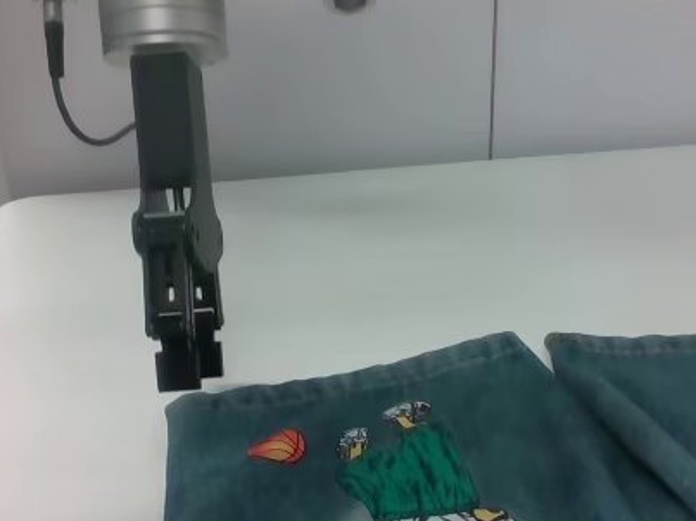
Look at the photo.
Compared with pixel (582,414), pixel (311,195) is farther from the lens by 30.8 cm.
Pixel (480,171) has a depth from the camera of 82.6 cm.
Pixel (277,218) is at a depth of 74.9 cm.
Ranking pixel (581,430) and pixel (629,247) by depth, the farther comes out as pixel (629,247).
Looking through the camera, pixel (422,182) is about 80.9 cm away.
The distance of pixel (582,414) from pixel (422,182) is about 35.7 cm.
